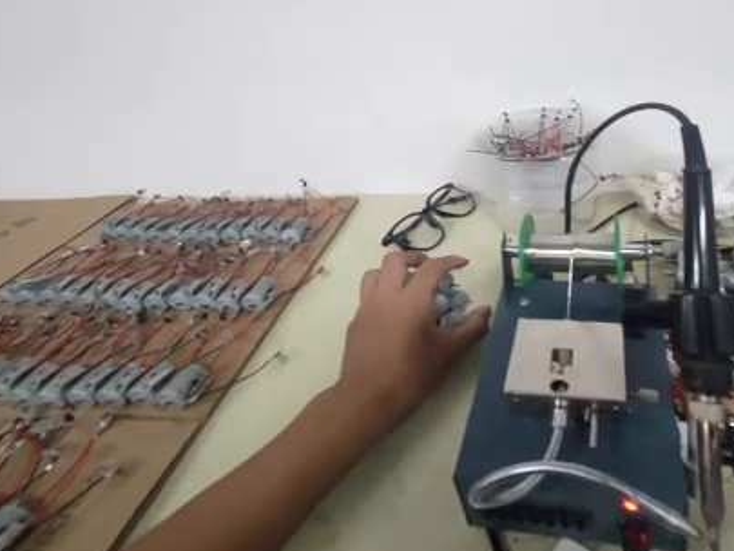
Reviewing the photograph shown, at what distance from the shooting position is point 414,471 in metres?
0.445

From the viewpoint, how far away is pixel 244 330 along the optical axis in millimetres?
577

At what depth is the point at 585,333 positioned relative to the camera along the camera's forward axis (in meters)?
0.375

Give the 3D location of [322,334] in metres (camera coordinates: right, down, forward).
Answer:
(-0.035, 0.061, 0.573)

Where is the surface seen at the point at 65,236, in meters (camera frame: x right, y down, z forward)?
(-0.366, -0.071, 0.818)

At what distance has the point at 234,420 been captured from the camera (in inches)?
20.52

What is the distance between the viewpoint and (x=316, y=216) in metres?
0.723

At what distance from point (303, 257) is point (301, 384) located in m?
0.175

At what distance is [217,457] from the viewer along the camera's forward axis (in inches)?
19.62

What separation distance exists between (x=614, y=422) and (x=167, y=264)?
0.491 metres

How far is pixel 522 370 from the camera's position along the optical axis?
1.195ft

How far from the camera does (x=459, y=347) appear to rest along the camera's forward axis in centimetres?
47.3

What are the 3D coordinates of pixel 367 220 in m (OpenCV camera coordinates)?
(-0.001, -0.083, 0.712)

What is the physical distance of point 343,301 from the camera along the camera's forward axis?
2.002 ft
